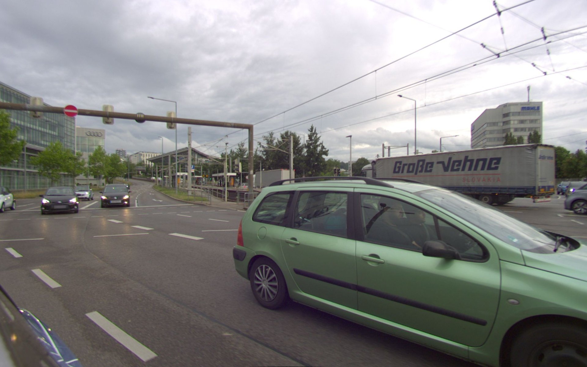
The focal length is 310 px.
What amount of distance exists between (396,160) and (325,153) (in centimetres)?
2956

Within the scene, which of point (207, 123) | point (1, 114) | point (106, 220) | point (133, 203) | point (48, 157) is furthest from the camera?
point (48, 157)

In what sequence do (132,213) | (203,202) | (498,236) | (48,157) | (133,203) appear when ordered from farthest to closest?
(48,157) → (133,203) → (203,202) → (132,213) → (498,236)

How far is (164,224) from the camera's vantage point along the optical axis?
39.1ft

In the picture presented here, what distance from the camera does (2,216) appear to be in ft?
49.2

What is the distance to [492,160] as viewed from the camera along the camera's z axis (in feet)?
70.0

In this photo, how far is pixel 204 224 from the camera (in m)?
11.5

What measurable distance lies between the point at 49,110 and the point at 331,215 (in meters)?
17.5

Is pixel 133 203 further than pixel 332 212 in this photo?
Yes

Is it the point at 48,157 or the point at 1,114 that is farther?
the point at 48,157

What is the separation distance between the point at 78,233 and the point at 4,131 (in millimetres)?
29186

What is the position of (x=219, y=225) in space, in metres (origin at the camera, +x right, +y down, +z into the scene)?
(-2.57, 1.54, 11.30)

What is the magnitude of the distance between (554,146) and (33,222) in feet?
91.0

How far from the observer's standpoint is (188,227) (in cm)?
1087

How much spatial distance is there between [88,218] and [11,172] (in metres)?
66.0

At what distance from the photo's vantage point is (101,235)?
9.32m

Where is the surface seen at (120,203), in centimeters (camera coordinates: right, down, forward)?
(-1162, 140, 2105)

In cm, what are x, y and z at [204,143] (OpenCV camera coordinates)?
(-918, -410, 3331)

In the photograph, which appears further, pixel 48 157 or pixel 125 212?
pixel 48 157

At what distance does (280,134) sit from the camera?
223ft

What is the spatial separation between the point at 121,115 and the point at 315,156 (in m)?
42.9

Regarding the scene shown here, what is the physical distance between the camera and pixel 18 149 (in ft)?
102

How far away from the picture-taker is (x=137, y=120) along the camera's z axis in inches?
679
